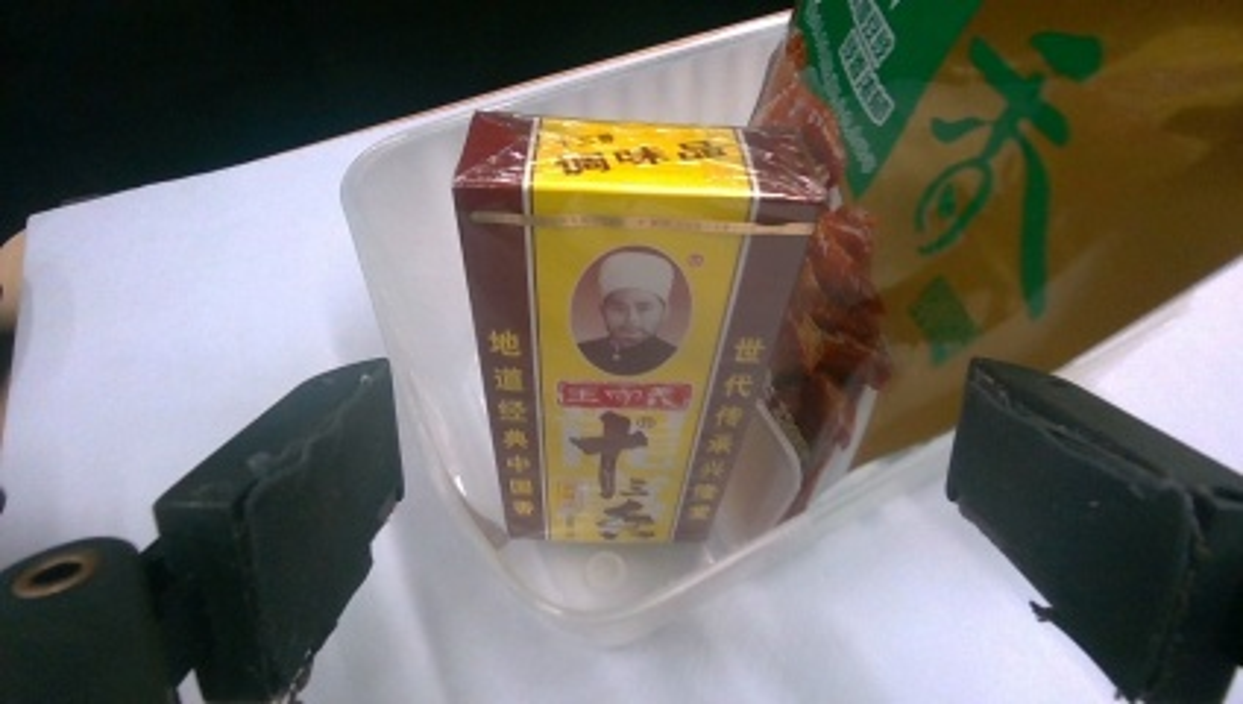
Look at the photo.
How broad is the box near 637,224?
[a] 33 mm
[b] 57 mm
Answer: b
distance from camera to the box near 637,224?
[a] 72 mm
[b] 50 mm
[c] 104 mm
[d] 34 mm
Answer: c
